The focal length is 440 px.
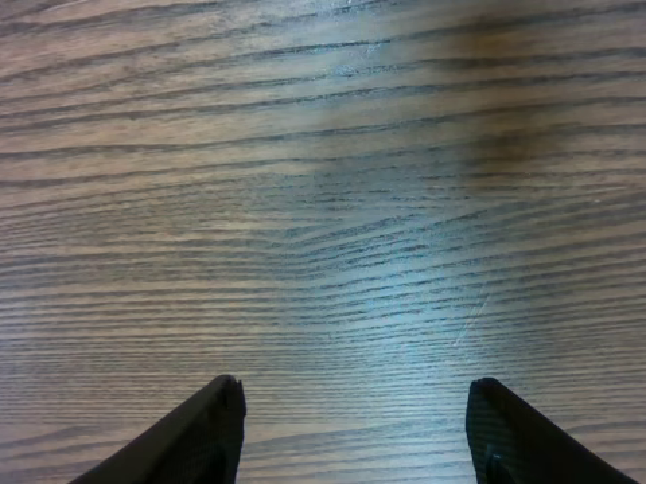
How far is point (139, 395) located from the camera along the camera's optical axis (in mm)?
197

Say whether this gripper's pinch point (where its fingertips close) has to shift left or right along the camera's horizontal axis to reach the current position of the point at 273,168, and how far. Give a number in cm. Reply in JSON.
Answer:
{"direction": "left", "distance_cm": 2.1}

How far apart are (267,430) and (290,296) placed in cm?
7.5

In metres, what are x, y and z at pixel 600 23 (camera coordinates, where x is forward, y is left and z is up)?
(0.096, -0.065, 0.051)

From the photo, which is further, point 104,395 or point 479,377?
point 104,395

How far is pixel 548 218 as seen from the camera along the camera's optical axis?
12.1 cm

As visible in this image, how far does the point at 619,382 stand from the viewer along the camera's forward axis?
143 millimetres

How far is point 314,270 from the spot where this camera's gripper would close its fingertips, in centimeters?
5.8

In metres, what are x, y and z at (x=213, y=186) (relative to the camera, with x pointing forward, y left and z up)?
(0.138, 0.034, 0.017)

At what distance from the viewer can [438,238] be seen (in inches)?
5.16

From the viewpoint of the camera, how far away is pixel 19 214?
160mm

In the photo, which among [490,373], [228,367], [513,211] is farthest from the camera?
[228,367]

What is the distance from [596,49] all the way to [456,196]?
0.161 ft

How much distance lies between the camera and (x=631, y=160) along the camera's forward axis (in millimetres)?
108

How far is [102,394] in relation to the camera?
0.20m

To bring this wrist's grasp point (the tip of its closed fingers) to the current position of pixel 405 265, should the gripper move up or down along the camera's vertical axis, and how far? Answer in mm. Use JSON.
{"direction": "up", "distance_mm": 27}

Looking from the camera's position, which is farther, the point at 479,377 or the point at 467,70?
the point at 479,377

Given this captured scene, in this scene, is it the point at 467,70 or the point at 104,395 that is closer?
the point at 467,70

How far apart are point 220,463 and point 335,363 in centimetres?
8.5

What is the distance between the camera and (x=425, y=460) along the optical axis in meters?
0.18

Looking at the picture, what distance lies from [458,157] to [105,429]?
204mm

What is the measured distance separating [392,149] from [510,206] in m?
0.04

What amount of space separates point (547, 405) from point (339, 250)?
97mm

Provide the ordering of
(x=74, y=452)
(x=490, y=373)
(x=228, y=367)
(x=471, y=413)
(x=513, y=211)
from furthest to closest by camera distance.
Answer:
(x=74, y=452) → (x=228, y=367) → (x=490, y=373) → (x=513, y=211) → (x=471, y=413)

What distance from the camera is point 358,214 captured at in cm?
13.3

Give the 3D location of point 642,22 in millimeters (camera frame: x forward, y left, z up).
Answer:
(94, -73, 51)

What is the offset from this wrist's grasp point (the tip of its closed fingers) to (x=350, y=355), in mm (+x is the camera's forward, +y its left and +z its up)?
(66, -4, -7)
